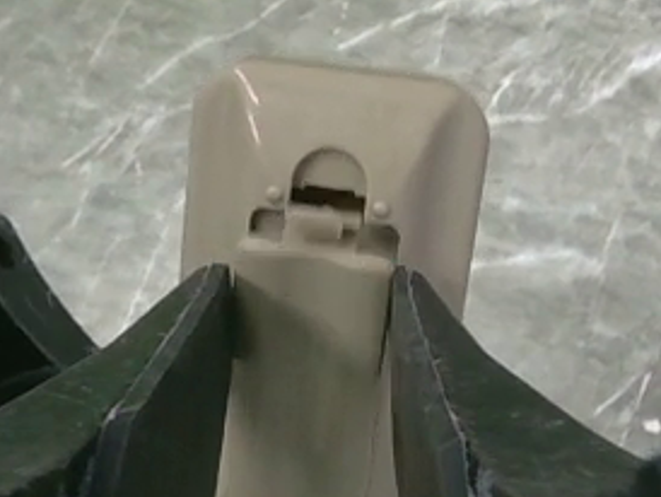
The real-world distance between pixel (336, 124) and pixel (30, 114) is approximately 0.38 m.
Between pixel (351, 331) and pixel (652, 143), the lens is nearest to pixel (351, 331).
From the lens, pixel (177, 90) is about 0.48 m away.
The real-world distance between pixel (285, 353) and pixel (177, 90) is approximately 0.34 m.
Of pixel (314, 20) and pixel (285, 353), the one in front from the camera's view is pixel (285, 353).
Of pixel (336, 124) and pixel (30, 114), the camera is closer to pixel (336, 124).
